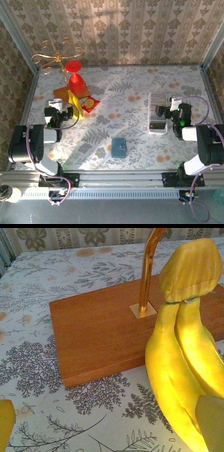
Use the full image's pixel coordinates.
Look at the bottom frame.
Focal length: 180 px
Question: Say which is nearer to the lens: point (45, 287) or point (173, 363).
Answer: Point (173, 363).

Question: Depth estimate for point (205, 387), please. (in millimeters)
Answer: Looks like 139 mm.

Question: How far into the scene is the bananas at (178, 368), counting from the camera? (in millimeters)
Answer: It's roughly 140 mm from the lens.

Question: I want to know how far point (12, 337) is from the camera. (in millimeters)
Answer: Looks like 221 mm.

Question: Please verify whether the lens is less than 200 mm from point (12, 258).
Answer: No

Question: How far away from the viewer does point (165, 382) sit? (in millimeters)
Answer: Roughly 140 mm.

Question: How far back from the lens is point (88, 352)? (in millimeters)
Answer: Around 178 mm.

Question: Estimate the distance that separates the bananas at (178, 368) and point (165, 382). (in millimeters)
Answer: Just about 15 mm.

